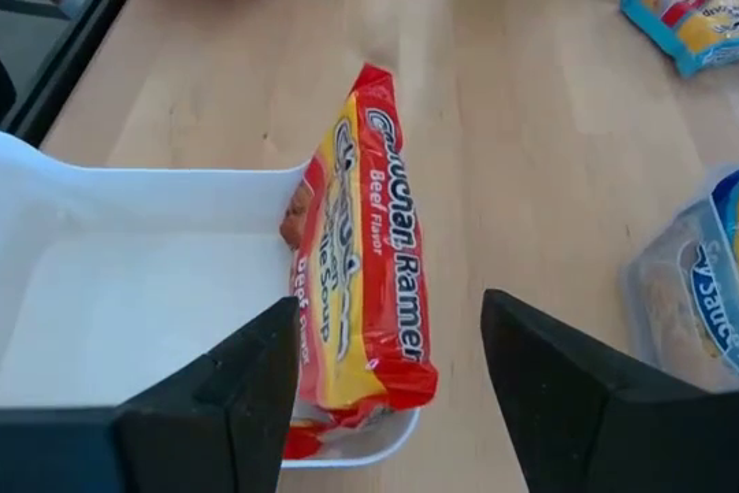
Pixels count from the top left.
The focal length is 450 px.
The gripper is lined up with the red-orange noodle packet at (364, 247) once it moves 3 mm to the left and 6 mm up.
To be in line with the white tray at (69, 206), the fingertips should slide 155 mm to the left.
The forward distance from the fingertips along the tool axis to the red-orange noodle packet at (364, 247) is 37 mm.
